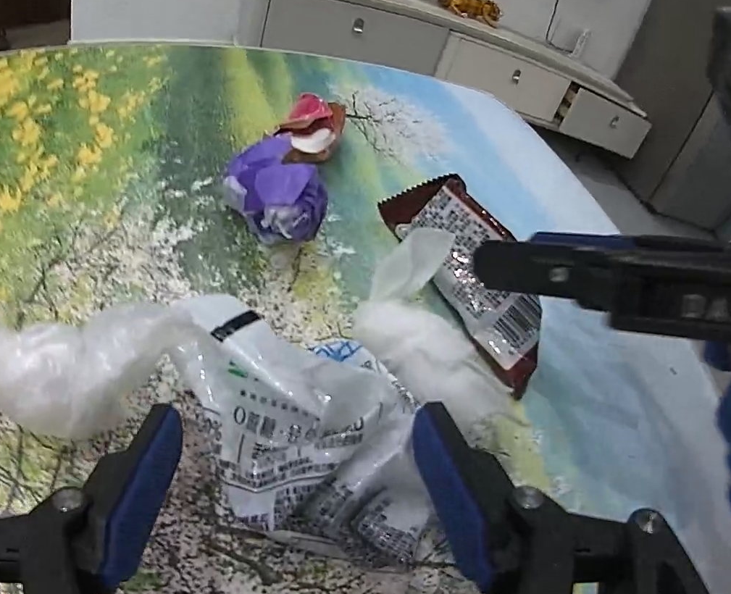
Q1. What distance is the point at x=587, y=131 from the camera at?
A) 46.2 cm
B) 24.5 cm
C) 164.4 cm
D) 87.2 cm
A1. C)

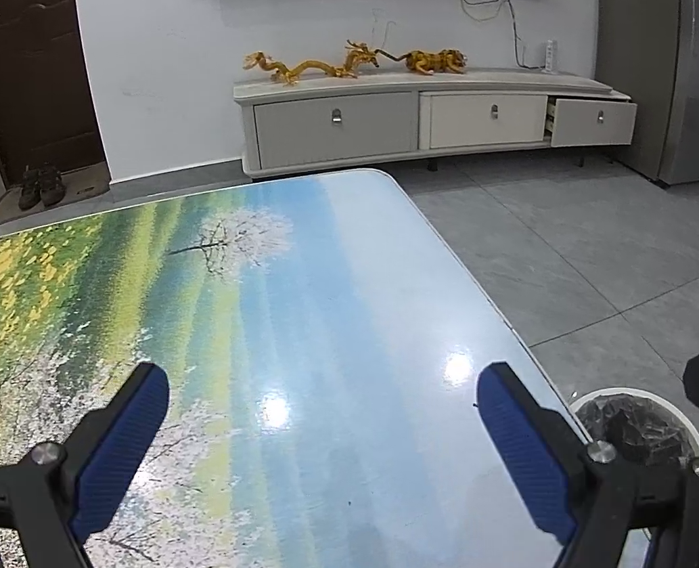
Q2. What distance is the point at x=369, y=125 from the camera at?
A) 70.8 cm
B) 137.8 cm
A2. B)

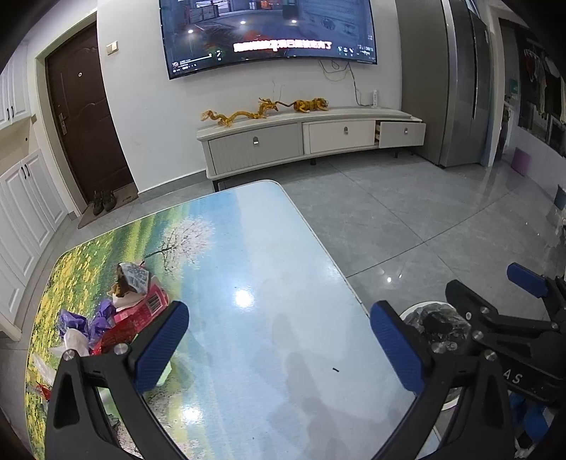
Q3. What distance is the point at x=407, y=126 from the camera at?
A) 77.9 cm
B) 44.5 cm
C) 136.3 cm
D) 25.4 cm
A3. C)

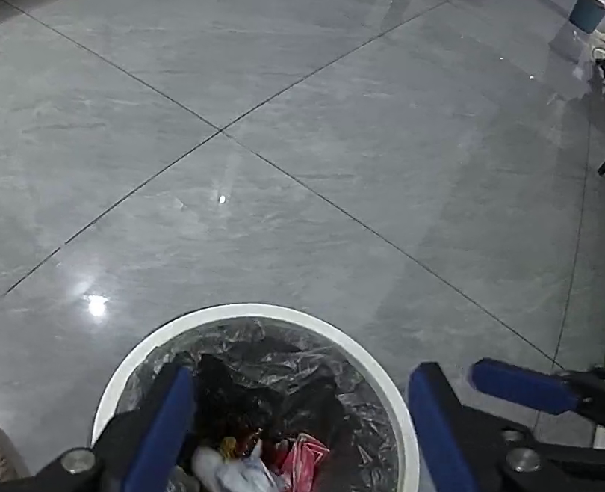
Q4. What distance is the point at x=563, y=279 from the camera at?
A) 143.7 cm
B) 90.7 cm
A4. B)

